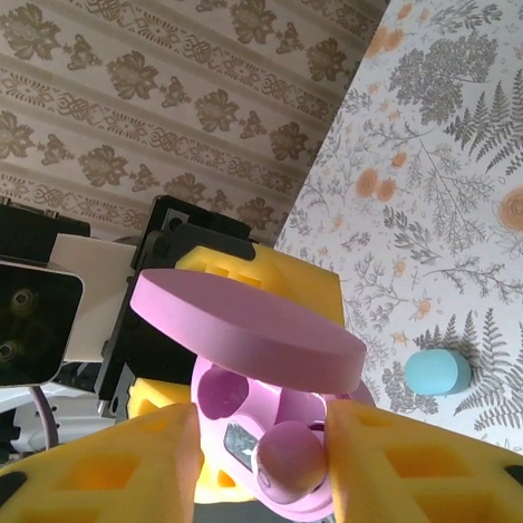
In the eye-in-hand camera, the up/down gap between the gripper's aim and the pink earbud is 0.2 cm down.
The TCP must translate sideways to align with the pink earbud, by 0.5 cm to the right.
